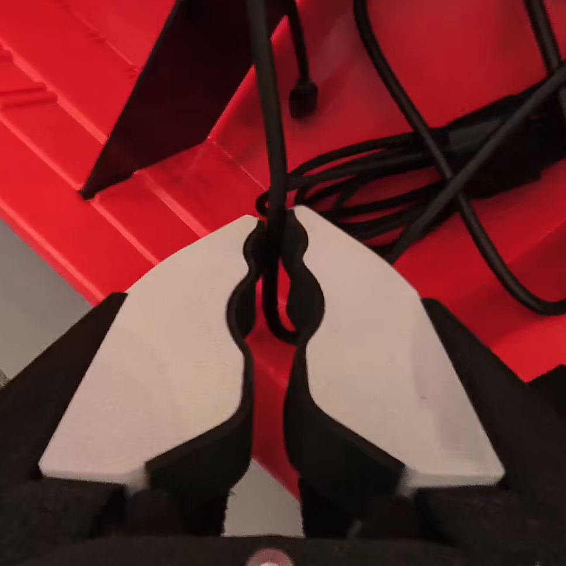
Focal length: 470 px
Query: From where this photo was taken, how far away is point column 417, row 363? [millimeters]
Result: 82 millimeters
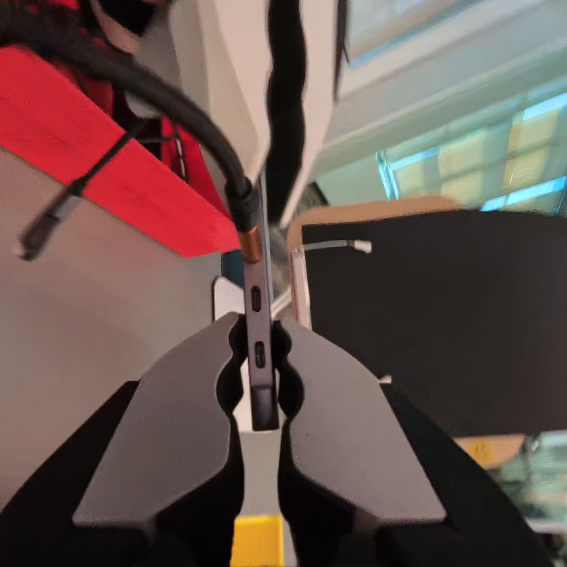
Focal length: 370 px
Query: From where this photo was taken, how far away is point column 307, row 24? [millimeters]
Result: 146 millimeters
